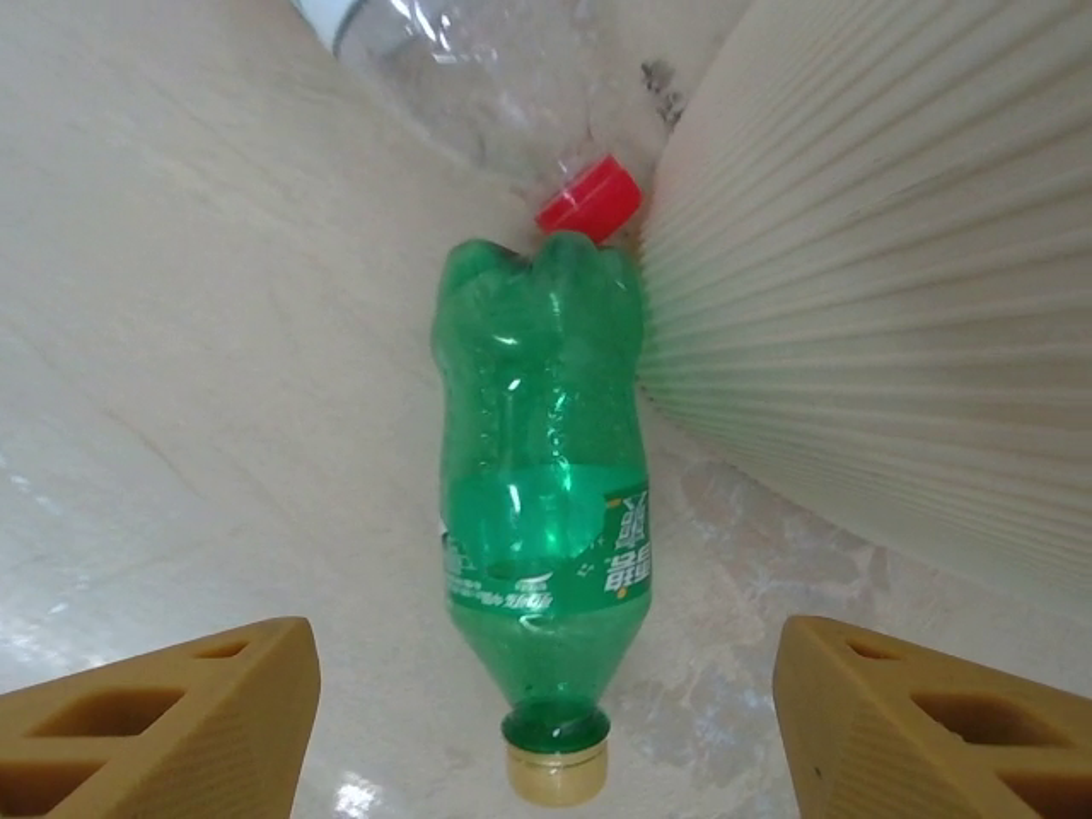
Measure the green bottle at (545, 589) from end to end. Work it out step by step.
Real span ~ 14.5 cm
Opposite edges: (536, 253), (551, 774)
Span in the image = sqrt((551 - 536)**2 + (774 - 253)**2) = 521 px
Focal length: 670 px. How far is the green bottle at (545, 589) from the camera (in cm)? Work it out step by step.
Depth = focal length * real span / span in the image = 670 * 14.5 / 521 = 18.6 cm
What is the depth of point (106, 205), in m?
0.20
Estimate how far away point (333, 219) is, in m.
0.22
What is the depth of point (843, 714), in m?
0.07
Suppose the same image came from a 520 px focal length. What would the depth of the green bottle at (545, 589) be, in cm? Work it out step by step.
Depth = focal length * real span / span in the image = 520 * 14.5 / 521 = 14.5 cm
